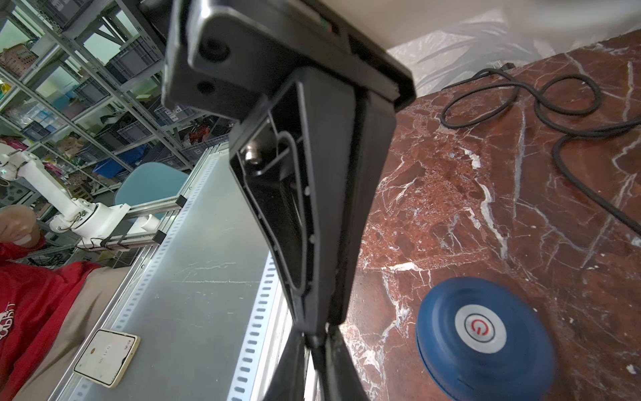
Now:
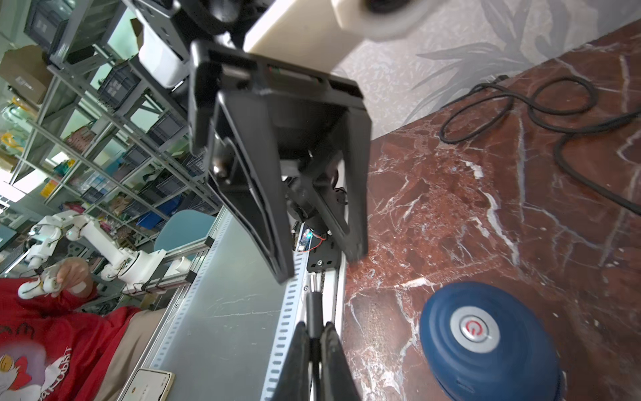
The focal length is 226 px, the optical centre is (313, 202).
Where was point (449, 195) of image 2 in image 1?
[445, 182]
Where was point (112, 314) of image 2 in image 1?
[65, 269]
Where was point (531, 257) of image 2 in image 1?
[519, 253]
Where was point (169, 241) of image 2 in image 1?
[133, 195]
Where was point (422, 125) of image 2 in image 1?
[422, 104]
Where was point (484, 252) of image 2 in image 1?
[474, 243]
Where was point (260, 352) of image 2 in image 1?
[237, 322]
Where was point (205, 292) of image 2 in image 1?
[176, 255]
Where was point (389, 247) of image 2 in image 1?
[379, 228]
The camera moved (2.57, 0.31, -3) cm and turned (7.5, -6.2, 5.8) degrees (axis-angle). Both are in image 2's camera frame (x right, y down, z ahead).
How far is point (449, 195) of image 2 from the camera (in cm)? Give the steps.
Same point in image 1: (445, 182)
Lens distortion: small
Corrected for the turn = (445, 182) rotated by (-7.5, 6.2, -5.8) degrees = (478, 196)
Parallax in x = 478 − 449 = 29 px
Pixels from centre = 478 − 313 = 165 px
Depth = (focal length × move right − pixels from centre × move ahead) / parallax = (226 × 2.57 − 165 × (-3)) / 29 = (580.82 − (-495)) / 29 = 1075.82 / 29 = 37.1 cm
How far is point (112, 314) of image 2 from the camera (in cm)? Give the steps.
Same point in image 1: (65, 269)
Lens distortion: small, but non-square pixels can throw off triangulation
Depth by eye ≈ 84.3 cm
